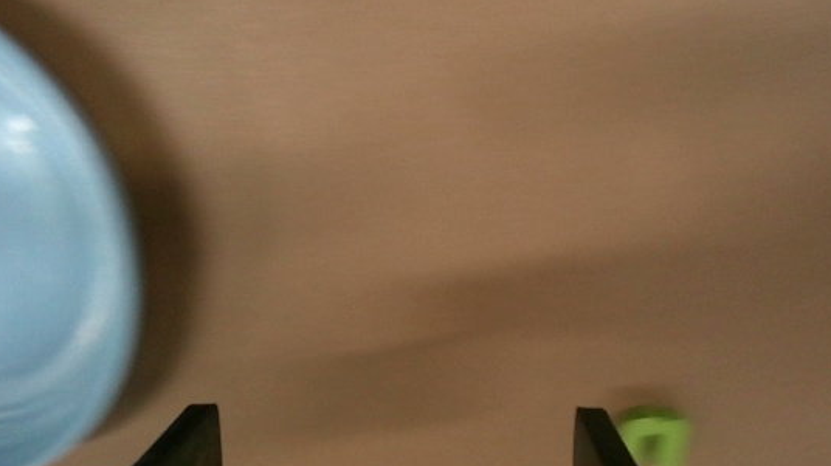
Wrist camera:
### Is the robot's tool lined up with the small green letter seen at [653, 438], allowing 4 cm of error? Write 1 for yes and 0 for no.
0

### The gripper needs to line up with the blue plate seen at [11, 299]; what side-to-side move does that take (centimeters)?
15.4 left

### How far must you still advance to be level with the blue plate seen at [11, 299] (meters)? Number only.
0.069

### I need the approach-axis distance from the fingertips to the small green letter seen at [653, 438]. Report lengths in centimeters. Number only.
5.9

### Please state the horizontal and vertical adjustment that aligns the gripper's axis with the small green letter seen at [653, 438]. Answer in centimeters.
9.3 right; 2.8 down

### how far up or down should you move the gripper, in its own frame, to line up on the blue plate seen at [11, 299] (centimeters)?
2.3 up

